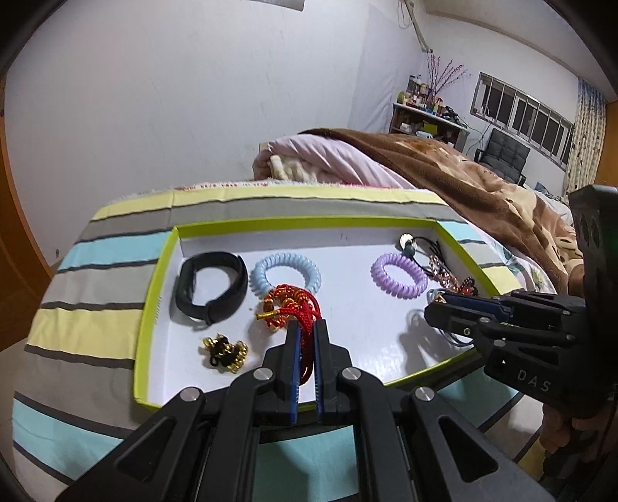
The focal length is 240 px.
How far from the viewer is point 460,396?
0.13 meters

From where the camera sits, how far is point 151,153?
32.43 inches

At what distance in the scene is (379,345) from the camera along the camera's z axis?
0.512 ft

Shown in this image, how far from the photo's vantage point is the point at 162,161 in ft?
2.93

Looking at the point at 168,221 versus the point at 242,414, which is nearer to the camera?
the point at 242,414

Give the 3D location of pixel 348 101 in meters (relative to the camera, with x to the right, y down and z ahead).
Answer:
(0.328, -1.215, 1.439)

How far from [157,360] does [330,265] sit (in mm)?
159

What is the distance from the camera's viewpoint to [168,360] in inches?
5.03

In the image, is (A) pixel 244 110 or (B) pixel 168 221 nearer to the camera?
(B) pixel 168 221

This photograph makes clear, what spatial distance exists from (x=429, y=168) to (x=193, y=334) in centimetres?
65.9

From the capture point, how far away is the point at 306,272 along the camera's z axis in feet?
0.65

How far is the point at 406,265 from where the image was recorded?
21.9cm

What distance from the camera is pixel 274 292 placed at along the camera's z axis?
16.3cm

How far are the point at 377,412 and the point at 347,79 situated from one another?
6.096 ft

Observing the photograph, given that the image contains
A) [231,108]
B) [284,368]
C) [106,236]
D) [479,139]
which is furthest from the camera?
[479,139]

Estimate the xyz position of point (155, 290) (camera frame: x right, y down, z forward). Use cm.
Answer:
(-9.9, 1.7, 13.5)

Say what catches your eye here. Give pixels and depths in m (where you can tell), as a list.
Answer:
- purple coil tie (399, 278)
- black band (210, 285)
- blue coil tie (286, 272)
- gold charm (226, 349): 0.128 m
- lime-rimmed white tray (157, 280): 0.140 m

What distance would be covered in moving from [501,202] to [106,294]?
34.93 inches
